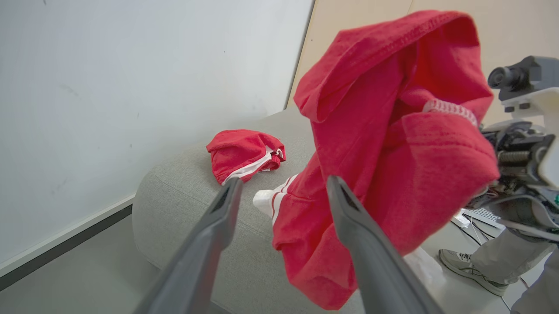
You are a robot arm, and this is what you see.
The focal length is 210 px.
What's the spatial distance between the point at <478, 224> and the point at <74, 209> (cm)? 182.3
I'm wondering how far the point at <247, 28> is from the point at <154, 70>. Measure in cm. 49.5
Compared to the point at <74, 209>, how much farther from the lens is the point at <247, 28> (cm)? 35.8
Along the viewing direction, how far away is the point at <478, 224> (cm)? 117.0
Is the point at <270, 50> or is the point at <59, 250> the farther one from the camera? point at <270, 50>
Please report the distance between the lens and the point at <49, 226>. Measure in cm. 50.0
